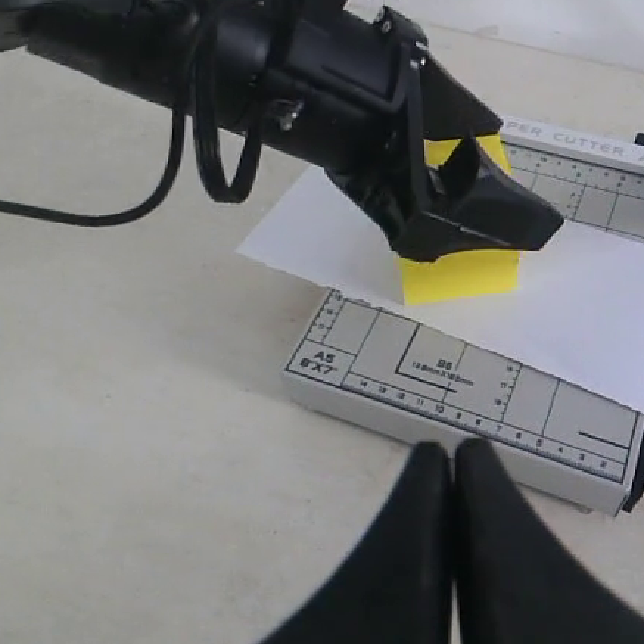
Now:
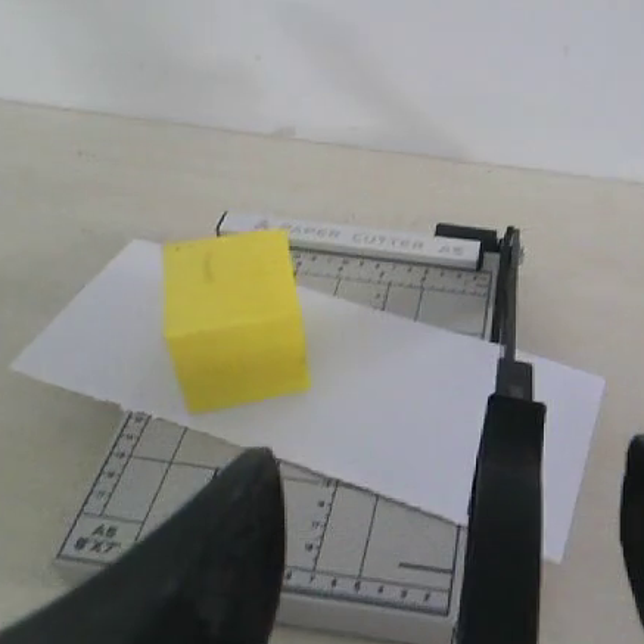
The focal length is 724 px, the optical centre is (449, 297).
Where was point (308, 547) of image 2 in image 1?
[497, 402]
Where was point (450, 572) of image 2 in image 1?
[626, 448]
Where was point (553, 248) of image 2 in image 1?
out of view
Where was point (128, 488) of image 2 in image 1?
[346, 327]
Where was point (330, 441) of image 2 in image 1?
[522, 318]
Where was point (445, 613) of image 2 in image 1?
[620, 481]
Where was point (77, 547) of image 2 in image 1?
[302, 365]
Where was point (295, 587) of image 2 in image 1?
[484, 432]
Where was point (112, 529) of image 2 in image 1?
[330, 356]
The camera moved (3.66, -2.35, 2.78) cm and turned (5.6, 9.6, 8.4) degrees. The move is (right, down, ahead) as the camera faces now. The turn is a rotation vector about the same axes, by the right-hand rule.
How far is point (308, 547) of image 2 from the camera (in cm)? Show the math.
Same point in image 1: (497, 402)
Lens distortion: small
With the camera's turn undone = (497, 402) rotated by (-5.6, -9.6, -8.4) degrees = (396, 476)
Disparity in x = 396 - 308 = 88 px
Pixels from centre = 396 - 449 = -53 px
Depth = (focal length * move right - pixels from centre * move ahead) / disparity = (724 * 3.66 - (-53) * 2.78) / 88 = (2649.84 - (-147.34)) / 88 = 2797.18 / 88 = 31.8 cm
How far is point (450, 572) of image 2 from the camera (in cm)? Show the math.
Same point in image 1: (626, 448)
Lens distortion: small
With the camera's turn undone = (626, 448) rotated by (-5.6, -9.6, -8.4) degrees = (529, 499)
Disparity in x = 529 - 450 = 79 px
Pixels from centre = 529 - 449 = 80 px
Depth = (focal length * move right - pixels from centre * move ahead) / disparity = (724 * 3.66 - 80 * 2.78) / 79 = (2649.84 - 222.4) / 79 = 2427.44 / 79 = 30.7 cm
